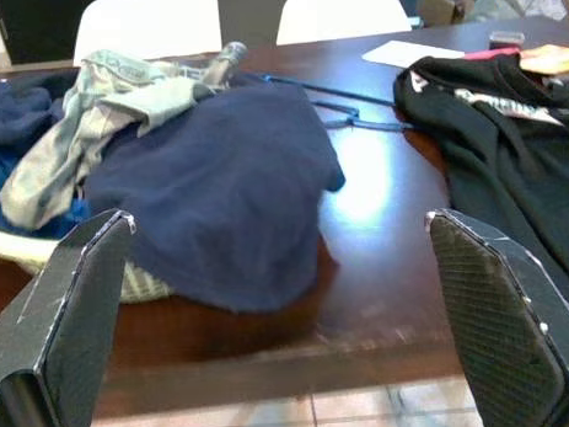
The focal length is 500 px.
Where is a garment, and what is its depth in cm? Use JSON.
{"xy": [220, 186], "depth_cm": 31.1}
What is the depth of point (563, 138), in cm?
50.1
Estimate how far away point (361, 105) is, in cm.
65.5
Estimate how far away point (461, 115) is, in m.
0.534
